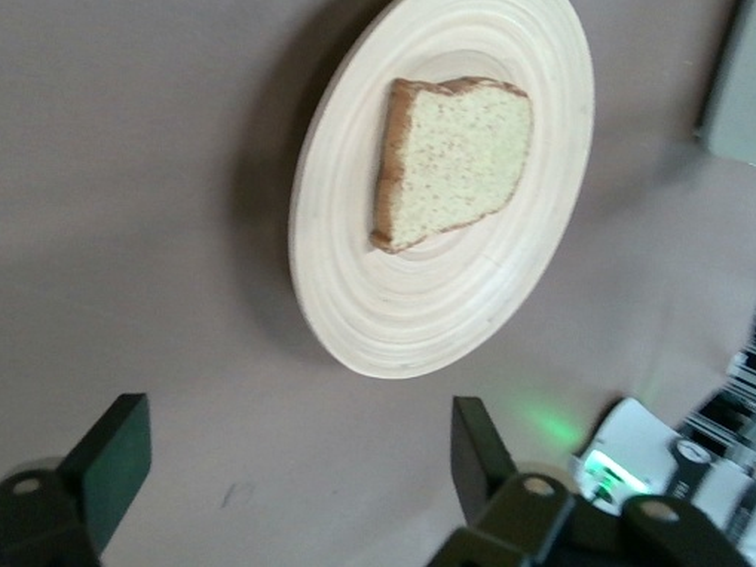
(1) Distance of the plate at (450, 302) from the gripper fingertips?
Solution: around 12.6 inches
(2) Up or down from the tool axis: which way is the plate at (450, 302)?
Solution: down
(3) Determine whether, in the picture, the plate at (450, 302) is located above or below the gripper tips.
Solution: above
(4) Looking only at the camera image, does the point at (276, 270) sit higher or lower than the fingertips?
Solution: higher
